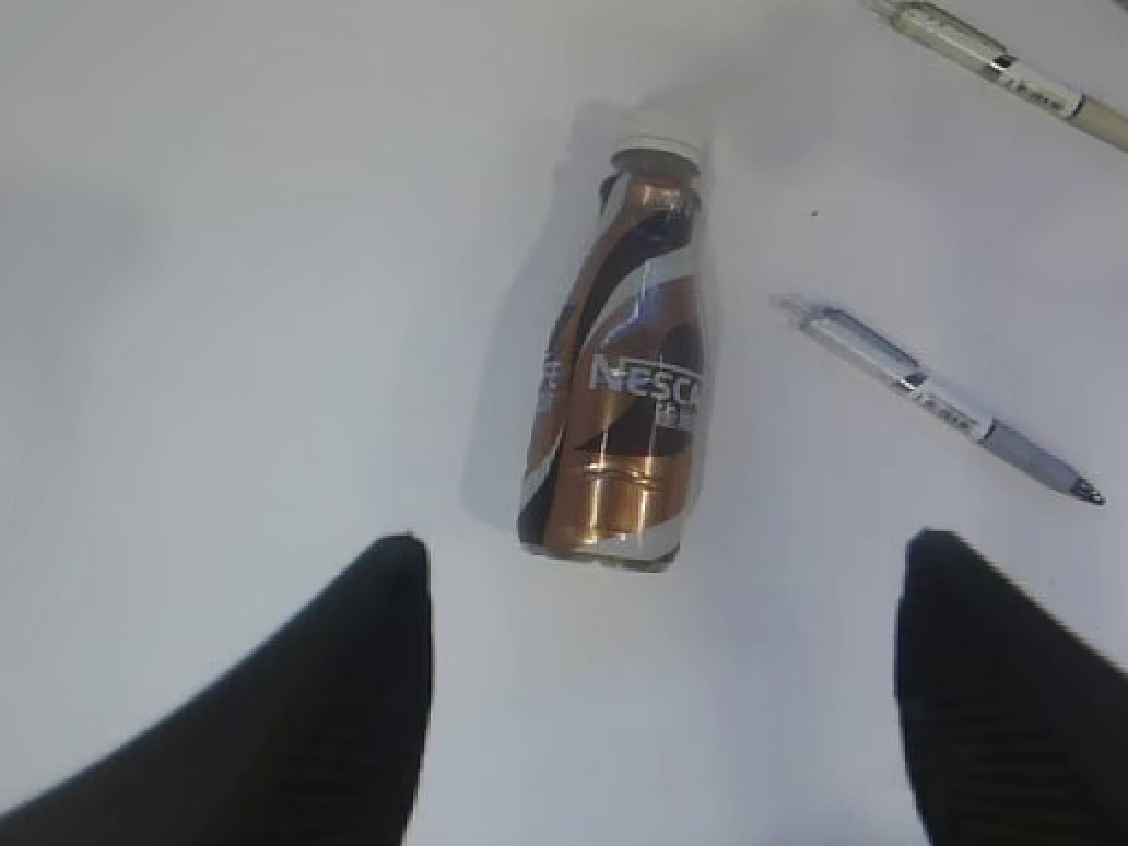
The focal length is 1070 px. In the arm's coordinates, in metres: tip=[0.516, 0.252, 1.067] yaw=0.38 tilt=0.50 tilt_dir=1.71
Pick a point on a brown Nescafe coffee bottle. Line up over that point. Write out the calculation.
Brown Nescafe coffee bottle: pixel (608, 482)
Going straight down, the gripper lands at: (563, 506)
Gap right in the picture ≈ 0.014 m
Gap up in the picture ≈ 0.008 m
Picture right, in the arm's axes = (cos(yaw), sin(yaw)) = (cos(0.38), sin(0.38)) = (0.929, 0.371)
Picture up, in the arm's axes = (-sin(yaw), cos(yaw)) = (-0.371, 0.929)
Move = gap right × picture right + gap up × picture up = 0.014 × (0.929, 0.371) + 0.008 × (-0.371, 0.929) = (0.010, 0.013) m
Goal = tip + move = (0.516, 0.252) + (0.010, 0.013) = (0.526, 0.265) m
Length of the move = √(0.010² + 0.013²) = 0.016 m
Lined up to begin with (within 0.02 m)? 0.016 < 0.02, so yes
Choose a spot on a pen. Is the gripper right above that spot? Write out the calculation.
Pen: pixel (855, 342)
Going straight down, the gripper lands at: (563, 506)
Gap right in the picture ≈ 0.115 m
Gap up in the picture ≈ 0.061 m
Picture right, in the arm's axes = (cos(yaw), sin(yaw)) = (cos(0.38), sin(0.38)) = (0.929, 0.371)
Picture up, in the arm's axes = (-sin(yaw), cos(yaw)) = (-0.371, 0.929)
Move = gap right × picture right + gap up × picture up = 0.115 × (0.929, 0.371) + 0.061 × (-0.371, 0.929) = (0.084, 0.099) m
Goal = tip + move = (0.516, 0.252) + (0.084, 0.099) = (0.600, 0.351) m
Length of the move = √(0.084² + 0.099²) = 0.130 m
Lined up (within 0.02 m)? 0.130 ≥ 0.02, so no
